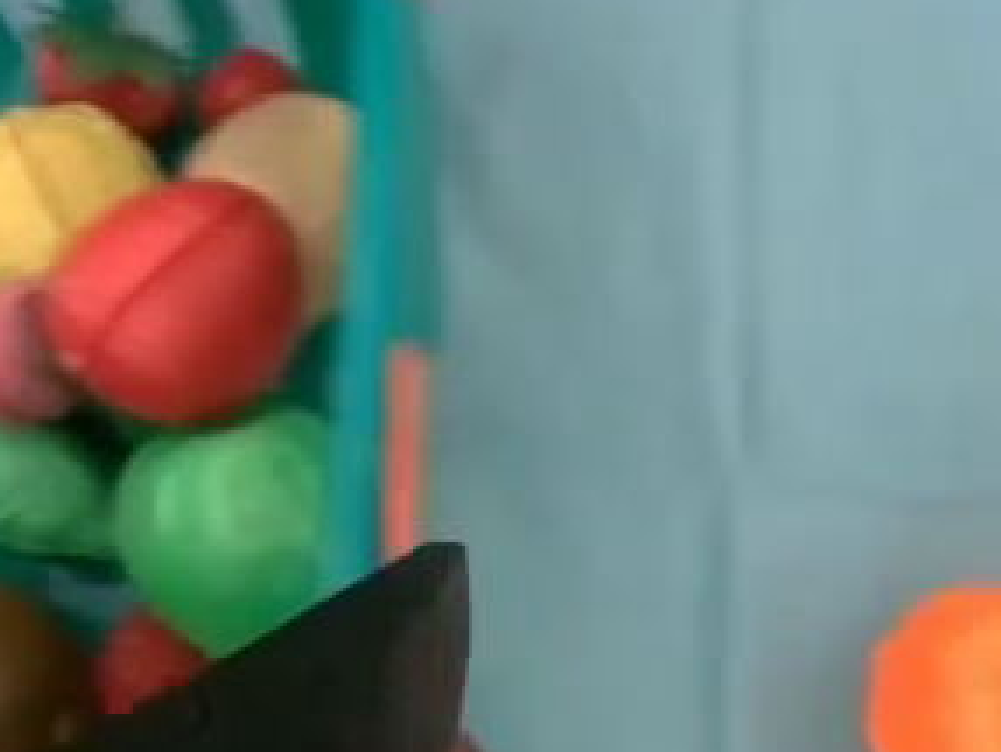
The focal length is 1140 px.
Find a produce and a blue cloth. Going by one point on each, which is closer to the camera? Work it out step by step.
Produce: at (173, 288), depth ~ 20.4 cm
Blue cloth: at (827, 376), depth ~ 26.5 cm
Depths: 20.4 < 26.5
Closer to the camera: produce
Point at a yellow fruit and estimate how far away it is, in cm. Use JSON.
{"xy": [50, 166], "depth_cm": 23.5}
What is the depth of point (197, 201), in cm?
20.8
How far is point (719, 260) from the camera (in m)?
0.276
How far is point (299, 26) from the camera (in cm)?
27.7
